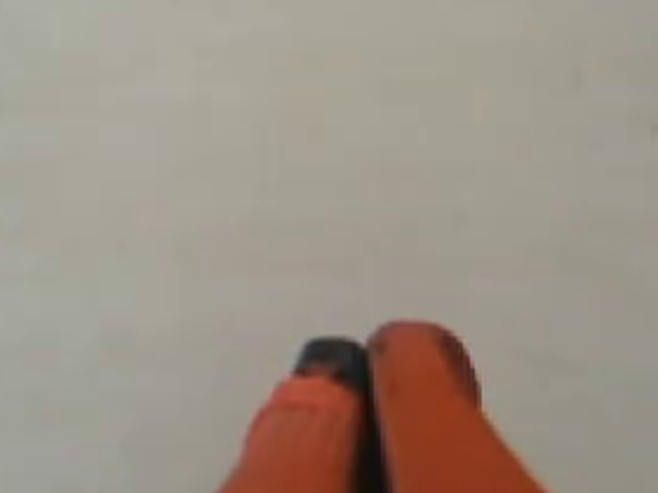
What distance separates pixel x=153, y=376 from the camera?
[A] 8 inches
[B] 29 inches
[C] 15 inches

C

Is pixel x=269, y=350 out past 30 inches from the camera?
[A] Yes
[B] No

B

Please tell me the depth of pixel x=64, y=275 as seen from the camera.
[A] 26 inches
[B] 41 inches
[C] 16 inches
[D] 66 inches

C

